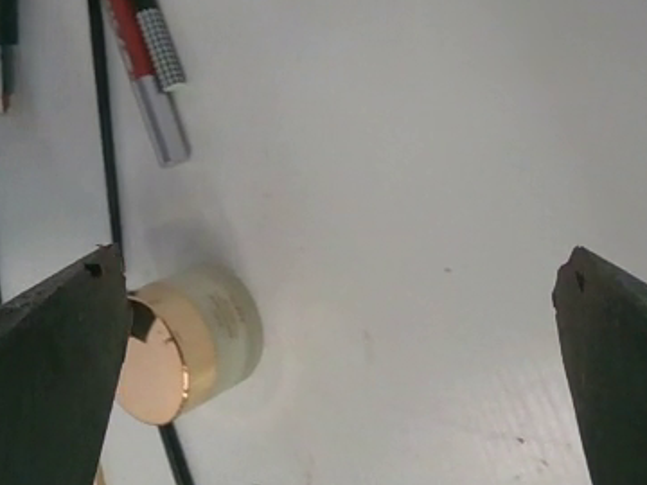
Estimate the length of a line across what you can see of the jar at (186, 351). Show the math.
True span ≈ 5.4 cm
Edges: (148, 284), (213, 398)
Apparent span = √((213 − 148)² + (398 − 284)²) = 131 px
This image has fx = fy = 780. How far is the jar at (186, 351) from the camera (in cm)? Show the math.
Distance = focal length × true span ÷ apparent span = 780 × 5.4 ÷ 131 = 32.2 cm
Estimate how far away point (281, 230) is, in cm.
31.8
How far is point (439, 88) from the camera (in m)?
0.265
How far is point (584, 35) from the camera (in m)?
0.234
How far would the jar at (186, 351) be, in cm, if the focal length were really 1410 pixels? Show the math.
Distance = focal length × true span ÷ apparent span = 1410 × 5.4 ÷ 131 = 58.1 cm
